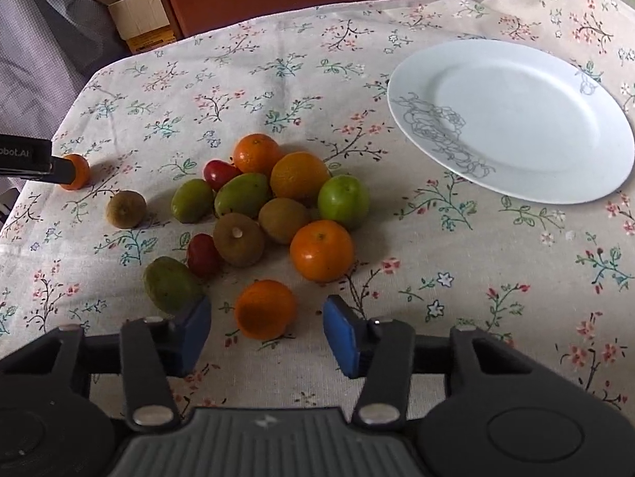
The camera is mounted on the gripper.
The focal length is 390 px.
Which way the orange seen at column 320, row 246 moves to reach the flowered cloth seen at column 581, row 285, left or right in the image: right.
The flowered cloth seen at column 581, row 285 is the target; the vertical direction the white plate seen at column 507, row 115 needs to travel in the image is down.
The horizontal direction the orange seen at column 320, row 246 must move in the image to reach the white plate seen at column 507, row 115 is right.
